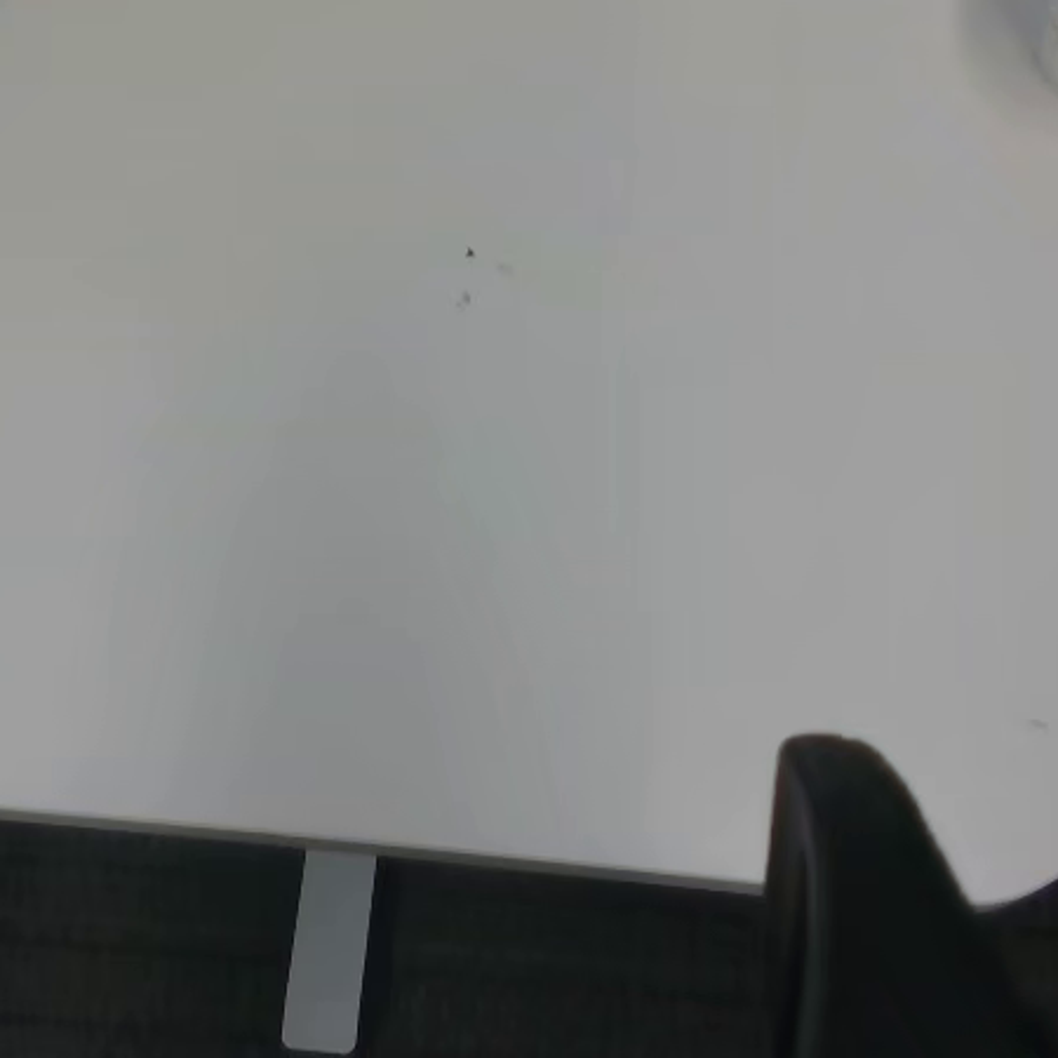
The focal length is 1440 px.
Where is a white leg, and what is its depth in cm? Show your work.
Position in the image: (320, 1021)
Edge pixels: (291, 948), (366, 956)
Apparent size = sqrt((366 - 291)^2 + (956 - 948)^2) = 75 px
True size ≈ 6.7 cm
Distance = focal length * true size / apparent size = 1440 * 6.7 / 75 = 128.6 cm
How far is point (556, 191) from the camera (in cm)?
57.8
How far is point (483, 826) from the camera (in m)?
0.470
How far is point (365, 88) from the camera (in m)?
0.603
